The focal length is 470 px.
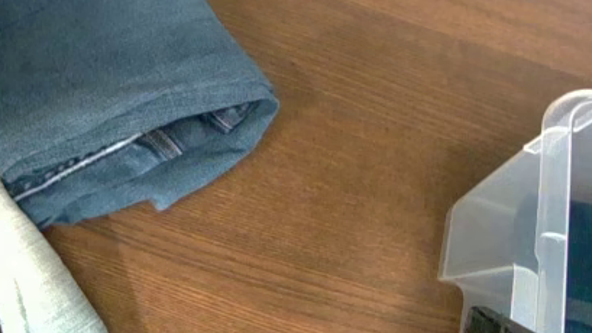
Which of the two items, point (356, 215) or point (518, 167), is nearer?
point (518, 167)

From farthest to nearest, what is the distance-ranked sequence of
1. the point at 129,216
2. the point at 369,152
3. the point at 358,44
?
the point at 358,44 > the point at 369,152 > the point at 129,216

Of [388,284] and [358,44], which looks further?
[358,44]

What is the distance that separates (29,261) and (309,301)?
0.607 feet

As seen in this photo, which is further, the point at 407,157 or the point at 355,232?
the point at 407,157

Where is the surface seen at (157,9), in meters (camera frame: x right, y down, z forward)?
(-0.100, -0.113, 0.328)

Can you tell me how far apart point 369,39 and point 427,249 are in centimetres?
18.7

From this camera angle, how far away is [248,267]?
0.33 metres

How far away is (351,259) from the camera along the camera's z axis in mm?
349

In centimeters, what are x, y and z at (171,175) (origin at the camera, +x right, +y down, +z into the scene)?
(-8.7, 0.7, 32.1)

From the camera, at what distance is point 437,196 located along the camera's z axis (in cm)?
38.3

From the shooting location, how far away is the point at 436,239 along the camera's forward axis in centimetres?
36.8

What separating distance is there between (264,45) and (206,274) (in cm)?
19.8

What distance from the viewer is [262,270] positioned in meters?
0.33

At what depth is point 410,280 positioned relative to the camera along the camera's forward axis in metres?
0.35

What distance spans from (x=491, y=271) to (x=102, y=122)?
0.838ft

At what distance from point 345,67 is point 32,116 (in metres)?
0.25

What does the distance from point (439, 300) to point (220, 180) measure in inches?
7.11

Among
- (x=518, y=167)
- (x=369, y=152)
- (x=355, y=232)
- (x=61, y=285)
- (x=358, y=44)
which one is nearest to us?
(x=61, y=285)

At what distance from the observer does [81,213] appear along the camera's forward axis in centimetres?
30.7

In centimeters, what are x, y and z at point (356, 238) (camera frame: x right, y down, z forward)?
(4.4, 5.3, 35.6)

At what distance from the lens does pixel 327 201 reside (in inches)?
14.22

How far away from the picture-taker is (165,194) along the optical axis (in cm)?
31.9
